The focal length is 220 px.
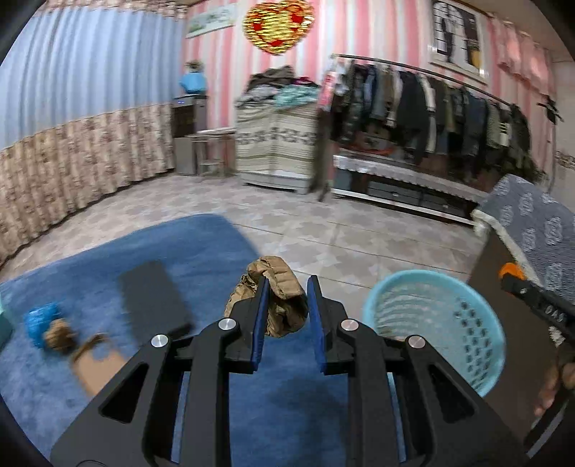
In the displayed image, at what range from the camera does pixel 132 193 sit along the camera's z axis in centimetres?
200.3

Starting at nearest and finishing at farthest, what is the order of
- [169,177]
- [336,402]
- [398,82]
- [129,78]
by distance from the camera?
[336,402] < [398,82] < [129,78] < [169,177]

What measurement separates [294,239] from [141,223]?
46.24 inches

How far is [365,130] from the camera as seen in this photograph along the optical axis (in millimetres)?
1925

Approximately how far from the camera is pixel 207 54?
2049 mm

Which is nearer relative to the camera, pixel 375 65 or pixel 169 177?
pixel 375 65

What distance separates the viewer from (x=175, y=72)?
2111mm

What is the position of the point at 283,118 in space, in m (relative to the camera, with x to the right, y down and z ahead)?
(-0.035, -0.949, 1.758)

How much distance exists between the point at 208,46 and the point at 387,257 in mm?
3065

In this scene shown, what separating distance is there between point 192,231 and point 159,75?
2.807 meters

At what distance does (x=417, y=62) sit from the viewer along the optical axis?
145.5 centimetres

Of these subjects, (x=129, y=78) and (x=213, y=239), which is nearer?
(x=213, y=239)

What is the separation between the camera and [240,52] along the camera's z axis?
195.1cm

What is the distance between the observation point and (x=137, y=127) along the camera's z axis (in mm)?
1968

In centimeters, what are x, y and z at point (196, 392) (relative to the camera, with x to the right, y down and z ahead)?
(-2.4, 4.3, 4.3)

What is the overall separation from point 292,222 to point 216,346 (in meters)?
1.497

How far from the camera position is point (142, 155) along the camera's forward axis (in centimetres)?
217.7

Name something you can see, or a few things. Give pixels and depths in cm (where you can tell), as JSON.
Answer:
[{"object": "blue rug", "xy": [108, 259], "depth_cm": 29.9}, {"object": "blue crumpled bag", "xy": [38, 320]}, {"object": "crumpled brown paper wad", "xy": [279, 298], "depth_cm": 12.2}, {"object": "black flat case", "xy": [153, 300], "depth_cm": 23.8}]
